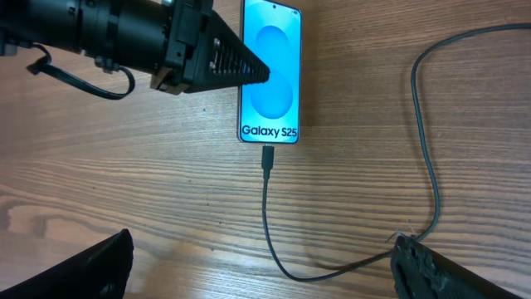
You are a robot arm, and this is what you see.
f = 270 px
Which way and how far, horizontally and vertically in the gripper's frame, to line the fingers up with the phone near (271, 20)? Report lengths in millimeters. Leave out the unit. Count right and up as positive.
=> 7, 77
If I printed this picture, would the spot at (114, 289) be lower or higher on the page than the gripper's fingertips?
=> Lower
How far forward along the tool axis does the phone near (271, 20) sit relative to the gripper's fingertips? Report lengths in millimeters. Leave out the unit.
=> 232
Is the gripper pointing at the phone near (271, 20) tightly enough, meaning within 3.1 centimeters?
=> Nope
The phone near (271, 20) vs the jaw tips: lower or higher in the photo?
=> Higher
